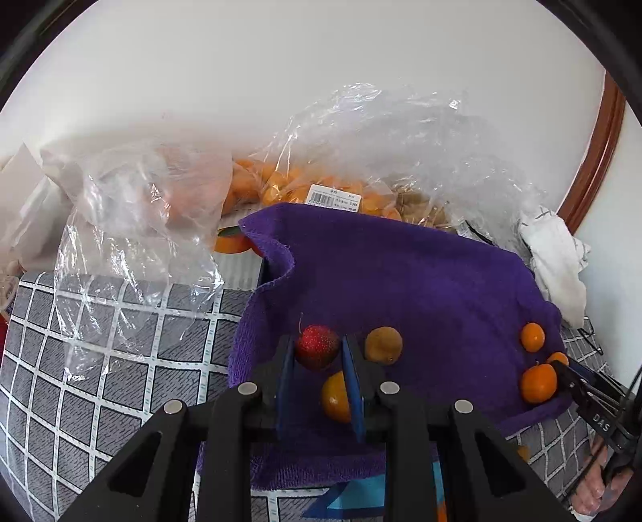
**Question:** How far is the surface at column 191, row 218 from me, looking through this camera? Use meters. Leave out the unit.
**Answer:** 0.176

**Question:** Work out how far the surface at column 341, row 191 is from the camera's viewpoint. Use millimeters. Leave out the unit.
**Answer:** 257

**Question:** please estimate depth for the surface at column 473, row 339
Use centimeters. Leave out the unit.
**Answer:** 19.3

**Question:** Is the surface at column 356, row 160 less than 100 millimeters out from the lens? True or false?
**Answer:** False

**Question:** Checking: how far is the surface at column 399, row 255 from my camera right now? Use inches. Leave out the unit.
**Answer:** 9.4

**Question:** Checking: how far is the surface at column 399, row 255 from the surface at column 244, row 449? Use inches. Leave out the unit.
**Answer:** 8.8

